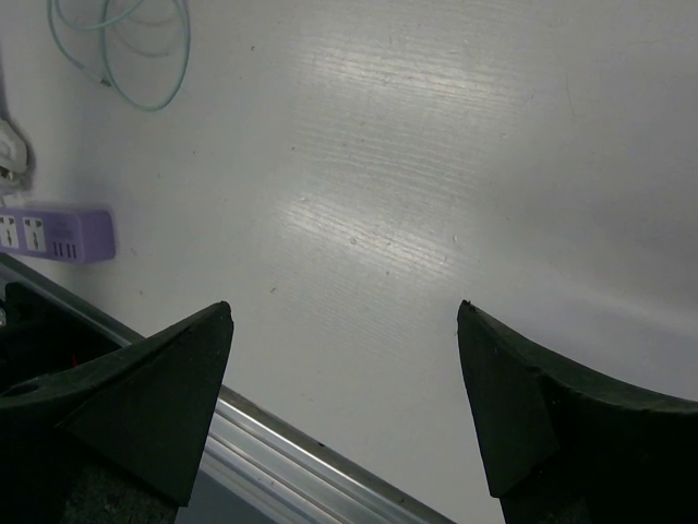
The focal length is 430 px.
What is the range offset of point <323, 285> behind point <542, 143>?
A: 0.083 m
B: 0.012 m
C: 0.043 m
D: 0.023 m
A
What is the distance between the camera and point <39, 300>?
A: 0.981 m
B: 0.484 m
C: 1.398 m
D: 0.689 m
B
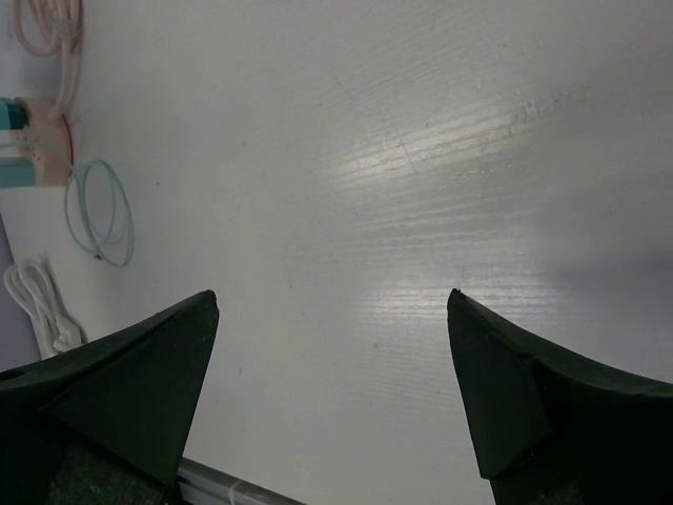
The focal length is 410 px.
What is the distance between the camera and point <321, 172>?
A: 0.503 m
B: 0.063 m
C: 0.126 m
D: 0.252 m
D
